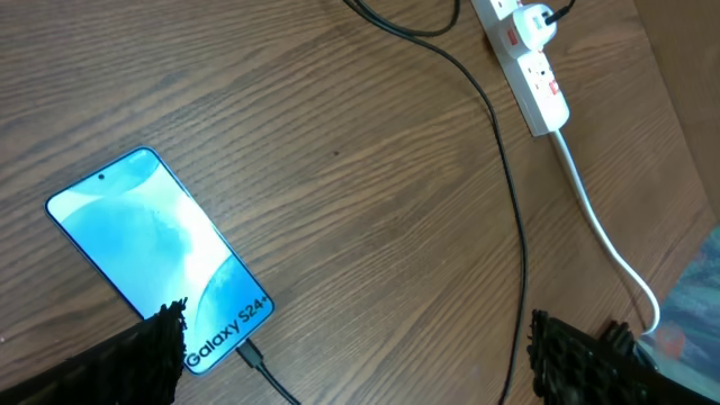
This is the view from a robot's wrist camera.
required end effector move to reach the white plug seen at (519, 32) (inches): 7 to the right, 3 up and 15 forward
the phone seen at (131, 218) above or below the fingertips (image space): above
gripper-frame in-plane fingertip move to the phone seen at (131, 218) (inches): 6 to the left and 2 down
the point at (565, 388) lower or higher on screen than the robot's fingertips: lower
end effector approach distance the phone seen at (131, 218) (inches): 6
